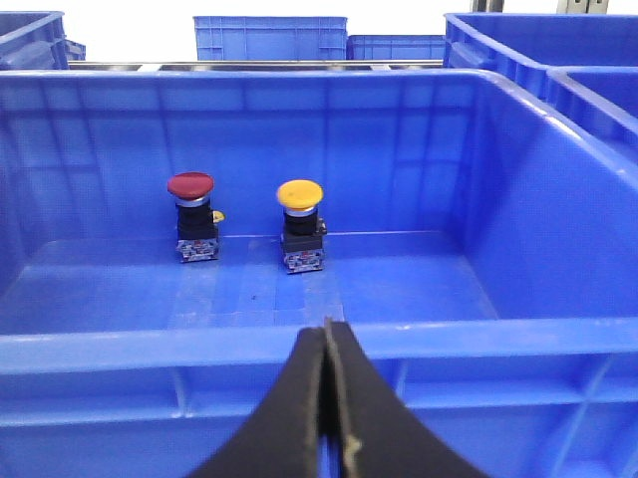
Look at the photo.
Reading the image from right to left, which do you come to first, the red button near (189, 186) or the yellow button near (297, 194)?
The yellow button

Which vertical edge of the frame is the closest one to the red button near (189, 186), right or left?
Left

